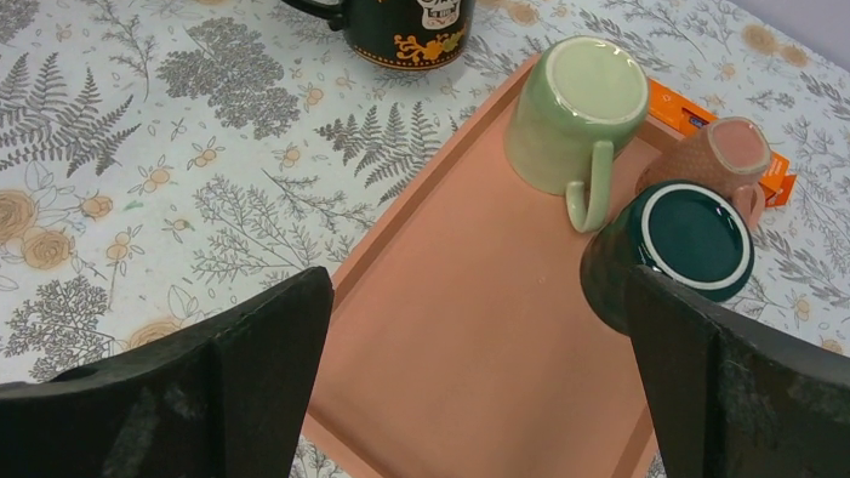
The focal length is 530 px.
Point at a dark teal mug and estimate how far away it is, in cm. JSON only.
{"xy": [679, 232], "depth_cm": 31.5}
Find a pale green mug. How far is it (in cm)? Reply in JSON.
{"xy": [578, 115], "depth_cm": 33.3}
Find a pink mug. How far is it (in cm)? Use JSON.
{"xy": [718, 158], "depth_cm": 34.0}
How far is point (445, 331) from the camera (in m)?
0.354
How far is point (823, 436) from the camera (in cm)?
6.3
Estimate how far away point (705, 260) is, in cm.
30.9
